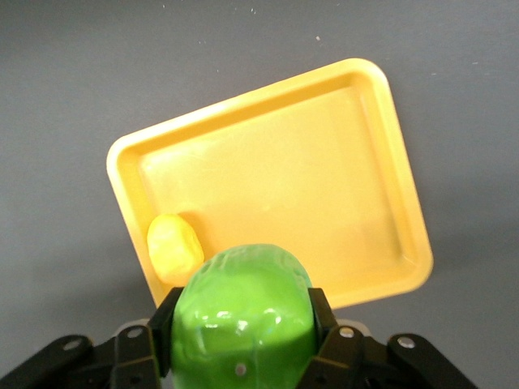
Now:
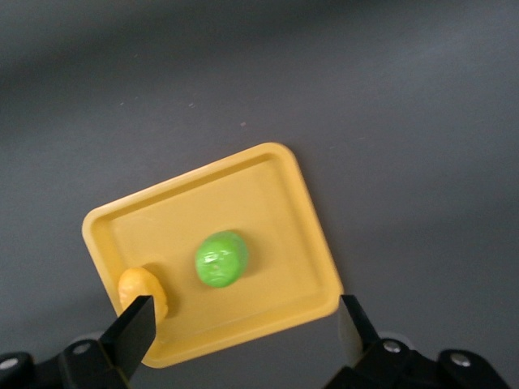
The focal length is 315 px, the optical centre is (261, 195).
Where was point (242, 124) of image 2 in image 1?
[318, 37]
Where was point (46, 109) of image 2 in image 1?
[70, 9]
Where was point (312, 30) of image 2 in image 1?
out of view
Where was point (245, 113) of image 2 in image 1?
[323, 22]
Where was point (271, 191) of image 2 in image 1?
[348, 128]
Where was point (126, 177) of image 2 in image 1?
[164, 101]
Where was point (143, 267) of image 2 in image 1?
[178, 214]
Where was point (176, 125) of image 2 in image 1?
[232, 35]
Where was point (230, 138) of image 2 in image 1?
[301, 56]
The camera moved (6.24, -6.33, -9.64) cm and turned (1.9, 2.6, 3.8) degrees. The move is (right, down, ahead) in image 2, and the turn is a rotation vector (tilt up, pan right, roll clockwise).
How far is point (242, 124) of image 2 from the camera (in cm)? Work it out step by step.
Match in image 1: (318, 37)
Lens distortion: small
With the camera's turn undone = (318, 37) rotated by (-1.9, -2.6, -3.8) degrees = (293, 48)
Disparity in y = 48 - 124 = -76 px
Pixels from centre = 48 - 195 = -147 px
Depth = (focal length × move down - pixels from centre × move ahead) / disparity = (315 × (-6.33) - (-147) × (-9.64)) / (-76) = (-1993.95 - 1417.08) / (-76) = -3411.03 / (-76) = 44.9 cm
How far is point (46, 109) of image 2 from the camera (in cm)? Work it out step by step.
Match in image 1: (70, 9)
Lens distortion: small
With the camera's turn undone = (70, 9) rotated by (-1.9, -2.6, -3.8) degrees = (42, 31)
Disparity in y = 31 - 109 = -78 px
Pixels from centre = 31 - 195 = -164 px
Depth = (focal length × move down - pixels from centre × move ahead) / disparity = (315 × (-6.33) - (-164) × (-9.64)) / (-78) = (-1993.95 - 1580.96) / (-78) = -3574.91 / (-78) = 45.8 cm
